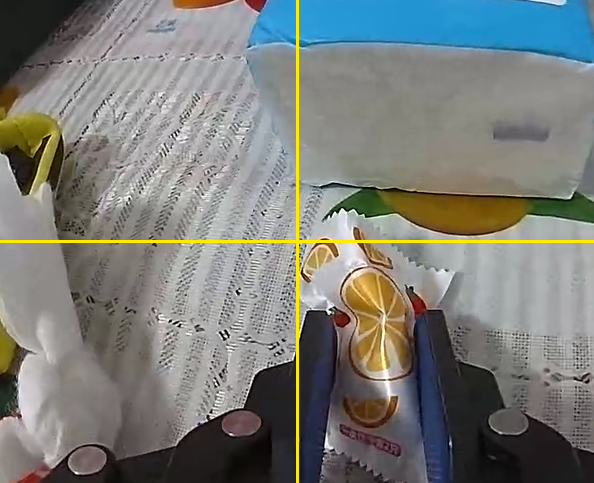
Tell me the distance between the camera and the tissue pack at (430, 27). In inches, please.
4.2 in

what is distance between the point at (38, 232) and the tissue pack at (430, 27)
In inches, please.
4.8 in

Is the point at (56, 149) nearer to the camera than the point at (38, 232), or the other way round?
The point at (38, 232)

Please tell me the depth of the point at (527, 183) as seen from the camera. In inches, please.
5.3 in

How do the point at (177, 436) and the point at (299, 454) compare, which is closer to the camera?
The point at (299, 454)

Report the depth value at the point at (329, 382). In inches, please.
3.8 in

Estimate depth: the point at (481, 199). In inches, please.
5.7 in

